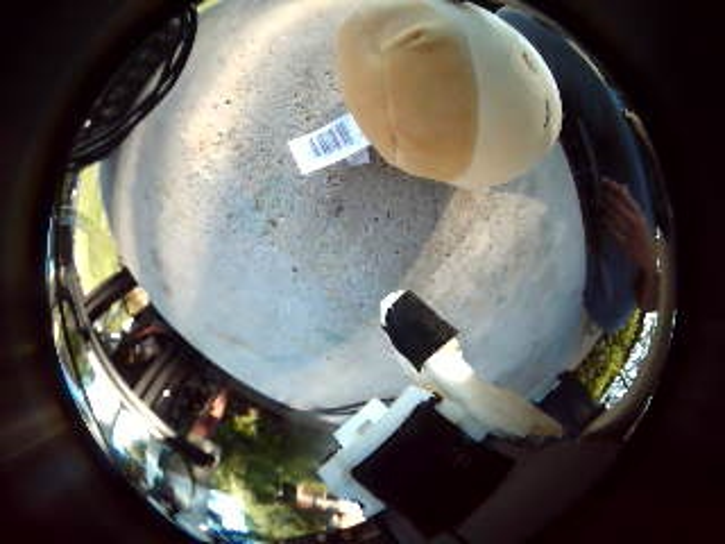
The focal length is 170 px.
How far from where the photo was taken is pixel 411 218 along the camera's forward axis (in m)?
0.12

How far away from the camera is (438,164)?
6.2 centimetres

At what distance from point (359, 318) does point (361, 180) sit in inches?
4.67

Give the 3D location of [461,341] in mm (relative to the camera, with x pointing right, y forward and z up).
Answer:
(117, 176, -86)

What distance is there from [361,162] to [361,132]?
26 mm

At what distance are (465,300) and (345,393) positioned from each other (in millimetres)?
210

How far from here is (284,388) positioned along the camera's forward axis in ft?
0.74

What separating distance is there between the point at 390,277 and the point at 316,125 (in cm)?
13.1

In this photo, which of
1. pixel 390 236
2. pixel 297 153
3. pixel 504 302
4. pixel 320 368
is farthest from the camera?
pixel 320 368

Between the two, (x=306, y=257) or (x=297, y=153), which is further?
(x=306, y=257)

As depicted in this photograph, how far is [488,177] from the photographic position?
6.3cm

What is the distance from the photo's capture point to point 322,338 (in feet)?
0.56

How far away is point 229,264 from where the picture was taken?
5.36 inches

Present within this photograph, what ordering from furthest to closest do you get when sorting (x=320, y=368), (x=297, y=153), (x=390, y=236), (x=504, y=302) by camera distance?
(x=320, y=368), (x=504, y=302), (x=390, y=236), (x=297, y=153)

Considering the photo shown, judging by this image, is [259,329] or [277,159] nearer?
[277,159]

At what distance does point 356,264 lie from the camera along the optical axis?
0.451 ft

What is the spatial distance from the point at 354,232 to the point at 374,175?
44 millimetres

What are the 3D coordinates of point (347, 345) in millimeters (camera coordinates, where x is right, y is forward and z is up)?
(-15, 174, -83)

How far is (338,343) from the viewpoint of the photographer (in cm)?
17.3

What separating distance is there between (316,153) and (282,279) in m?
0.10

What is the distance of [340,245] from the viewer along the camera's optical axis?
0.431 feet

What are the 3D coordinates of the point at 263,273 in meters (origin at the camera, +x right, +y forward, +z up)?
(-0.086, 0.140, -0.005)
